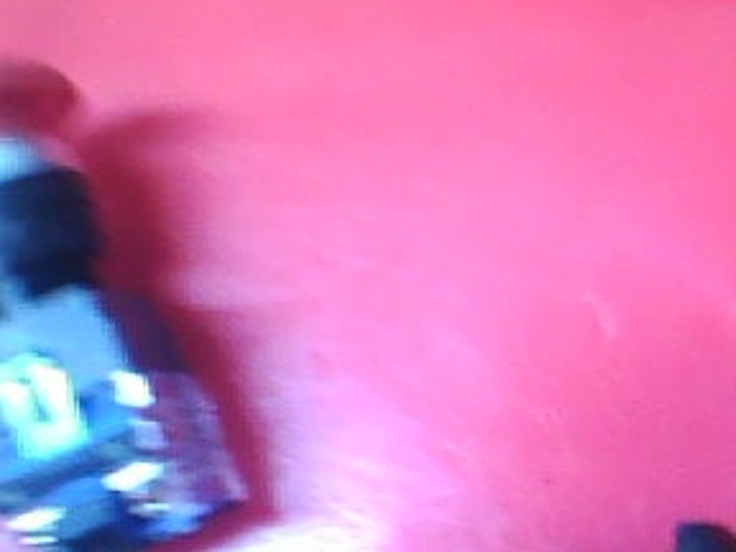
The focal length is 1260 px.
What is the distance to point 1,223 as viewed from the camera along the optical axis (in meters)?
0.192

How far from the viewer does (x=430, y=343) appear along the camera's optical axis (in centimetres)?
21.4

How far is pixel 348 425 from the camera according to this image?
21.3 cm

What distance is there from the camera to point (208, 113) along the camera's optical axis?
0.752ft

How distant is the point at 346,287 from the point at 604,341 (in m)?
0.045

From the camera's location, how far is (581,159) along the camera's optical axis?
0.711 ft

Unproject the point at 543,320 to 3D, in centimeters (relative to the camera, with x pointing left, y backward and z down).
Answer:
(-3.0, -21.2, 0.8)

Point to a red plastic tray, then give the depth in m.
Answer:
(612, 93), 0.219 m

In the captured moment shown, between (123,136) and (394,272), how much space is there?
2.22 inches

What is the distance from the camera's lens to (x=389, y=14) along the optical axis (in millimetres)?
228

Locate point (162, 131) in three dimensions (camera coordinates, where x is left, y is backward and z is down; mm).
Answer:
(37, -230, -26)

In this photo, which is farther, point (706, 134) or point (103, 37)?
point (103, 37)

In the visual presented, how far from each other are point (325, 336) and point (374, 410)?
15mm

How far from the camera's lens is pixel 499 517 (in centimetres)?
20.6

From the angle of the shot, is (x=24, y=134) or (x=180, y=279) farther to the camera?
(x=180, y=279)

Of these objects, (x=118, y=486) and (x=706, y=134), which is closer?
(x=118, y=486)

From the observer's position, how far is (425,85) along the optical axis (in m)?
0.224
